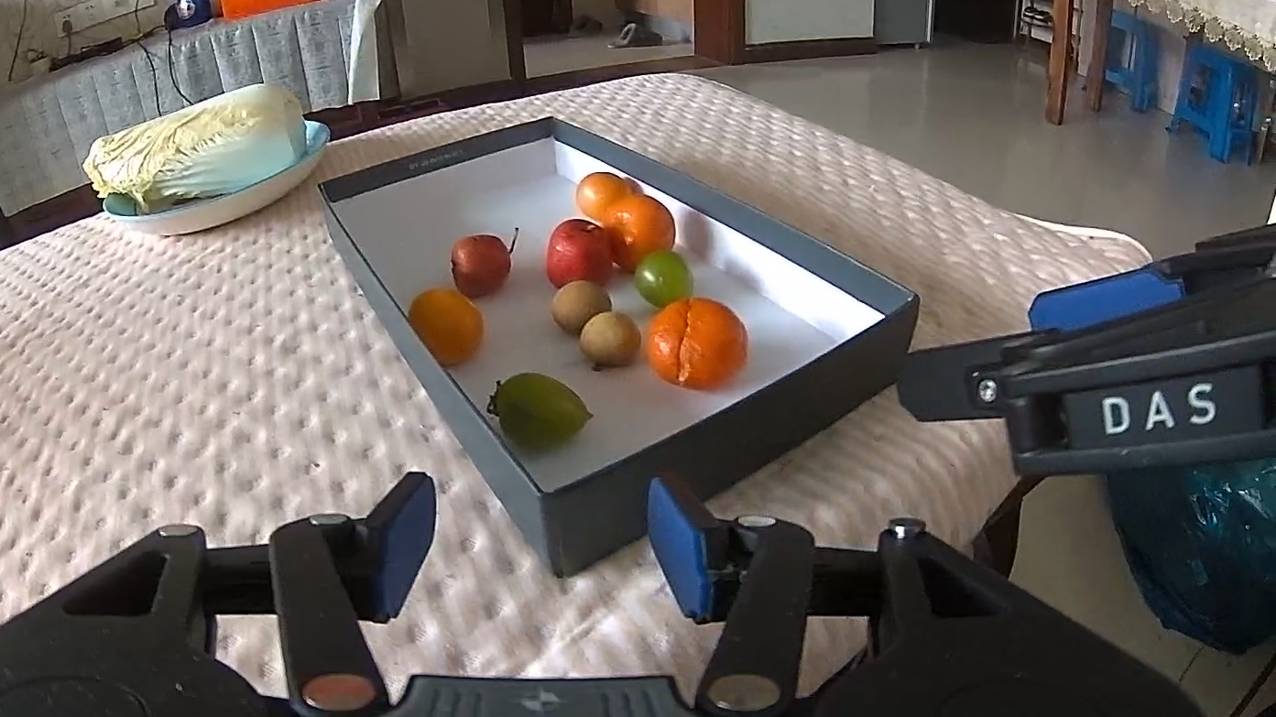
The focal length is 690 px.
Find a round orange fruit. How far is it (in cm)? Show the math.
Location: (694, 339)
Endpoints: (645, 343), (747, 343)
Span in pixels = 747 − 645 = 102 px
Physical span ≈ 4.1 cm
Depth = focal length × physical span / span in pixels = 690 × 4.1 / 102 = 27.7 cm
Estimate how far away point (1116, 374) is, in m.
0.091
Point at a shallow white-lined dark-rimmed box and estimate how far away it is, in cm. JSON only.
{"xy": [776, 409], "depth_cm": 22.0}
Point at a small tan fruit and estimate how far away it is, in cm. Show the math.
Location: (578, 302)
Endpoints: (555, 322), (601, 287)
Span in pixels = √((601 − 555)² + (322 − 287)²) = 58 px
Physical span ≈ 2.6 cm
Depth = focal length × physical span / span in pixels = 690 × 2.6 / 58 = 30.9 cm
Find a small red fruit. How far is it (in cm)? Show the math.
Location: (578, 252)
Endpoints: (547, 254), (611, 251)
Span in pixels = √((611 − 547)² + (254 − 251)²) = 64 px
Physical span ≈ 3.2 cm
Depth = focal length × physical span / span in pixels = 690 × 3.2 / 64 = 34.5 cm
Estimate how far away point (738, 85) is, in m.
2.443
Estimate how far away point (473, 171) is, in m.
0.458
